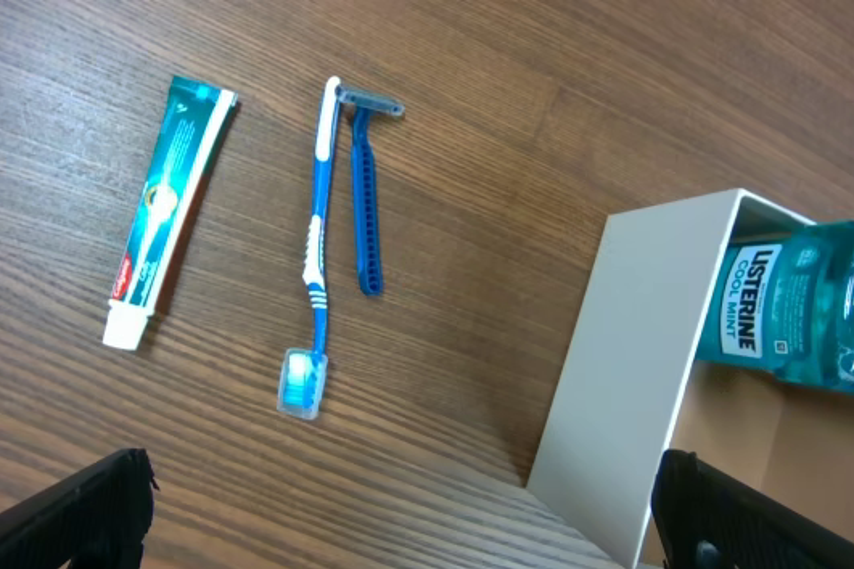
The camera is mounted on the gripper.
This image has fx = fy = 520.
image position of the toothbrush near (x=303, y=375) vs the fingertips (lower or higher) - Higher.
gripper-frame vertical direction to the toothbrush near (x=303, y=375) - Down.
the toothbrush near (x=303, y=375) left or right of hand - Left.
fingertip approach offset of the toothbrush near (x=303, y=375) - 6 in.
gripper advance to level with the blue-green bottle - 5 in.
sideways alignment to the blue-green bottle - 7 in right.
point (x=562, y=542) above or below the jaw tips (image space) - Below.
